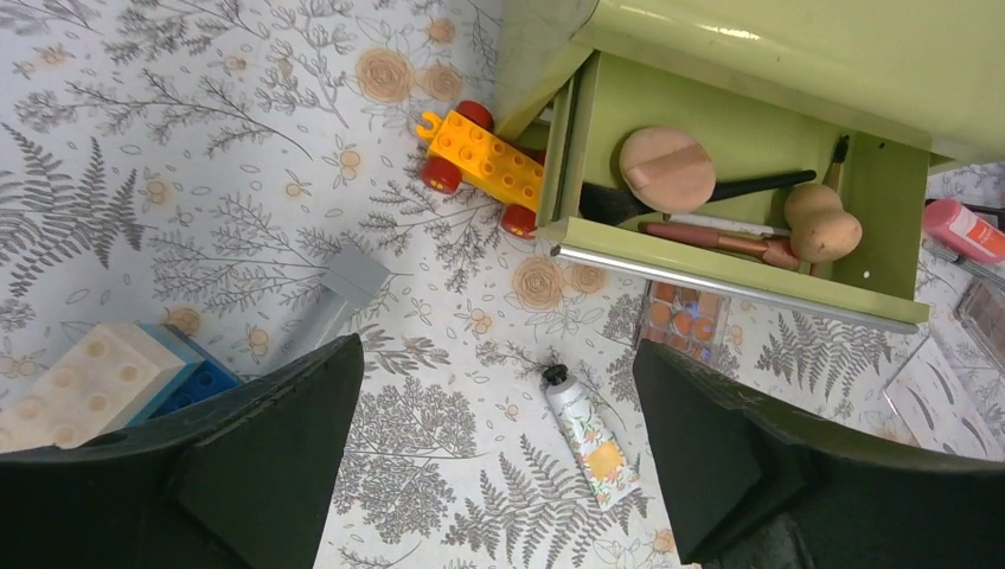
**How far back from the lens is the orange toy car @ (469, 157) (mm)? Reply in plain English.**
The camera is 337 mm from the orange toy car @ (469, 157).

**Teleop here, how wide is the cream tube @ (612, 477) so I can set the jaws (mm)? Reply in plain English.**
Just about 28 mm.

**Of the brush @ (608, 206) and the cream tube @ (612, 477), which has the smaller depth? Reply in plain English.**
Closer: the brush

**dist the orange toy car @ (469, 157) to the cream tube @ (612, 477) (mm)? Reply in plain English.**
Looks like 250 mm.

